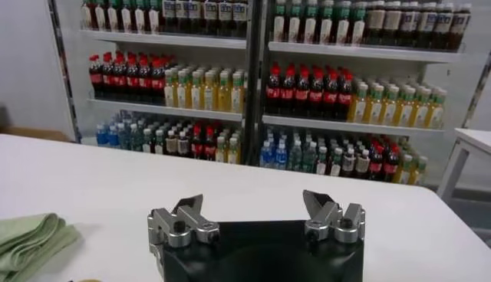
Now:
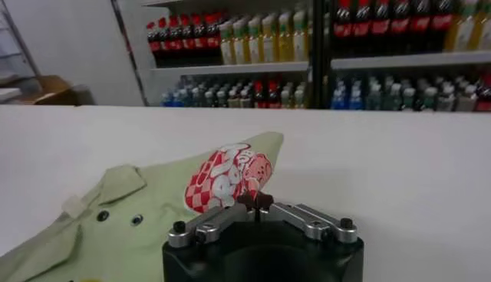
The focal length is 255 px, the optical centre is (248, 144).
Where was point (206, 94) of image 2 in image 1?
[145, 131]
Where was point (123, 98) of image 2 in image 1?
[49, 121]
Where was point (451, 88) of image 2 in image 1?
[352, 150]
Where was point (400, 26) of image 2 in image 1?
[316, 96]
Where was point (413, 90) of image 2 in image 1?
[325, 148]
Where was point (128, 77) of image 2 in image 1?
[60, 100]
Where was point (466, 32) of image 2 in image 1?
[361, 109]
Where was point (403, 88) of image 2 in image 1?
[318, 146]
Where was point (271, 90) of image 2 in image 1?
[208, 135]
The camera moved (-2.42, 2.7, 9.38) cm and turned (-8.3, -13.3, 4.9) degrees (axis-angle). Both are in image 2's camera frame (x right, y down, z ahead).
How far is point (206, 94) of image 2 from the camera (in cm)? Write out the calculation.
In image 1: (145, 131)
Lens distortion: small
Without the rotation = (145, 131) rotated by (8.3, 13.3, -4.9) degrees = (206, 101)
Shift in y = 101 - 94 = 7 px, too small to triangulate
Estimated depth ~ 143.6 cm
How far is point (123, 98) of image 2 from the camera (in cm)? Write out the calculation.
In image 1: (49, 121)
Lens distortion: small
Without the rotation = (49, 121) rotated by (8.3, 13.3, -4.9) degrees = (126, 102)
Shift in y = 102 - 98 = 4 px, too small to triangulate
Estimated depth ~ 251.3 cm
